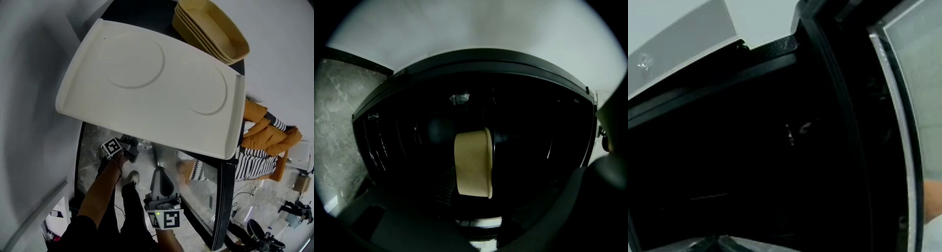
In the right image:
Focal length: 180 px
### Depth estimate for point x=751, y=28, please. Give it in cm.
55.2 centimeters

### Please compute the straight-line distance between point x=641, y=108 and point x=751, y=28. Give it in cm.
45.9 centimeters

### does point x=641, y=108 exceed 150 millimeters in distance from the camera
Yes

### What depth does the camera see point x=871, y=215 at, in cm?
13.5 centimeters

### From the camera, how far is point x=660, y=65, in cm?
18.2 centimeters

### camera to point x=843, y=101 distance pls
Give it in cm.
14.4 centimeters

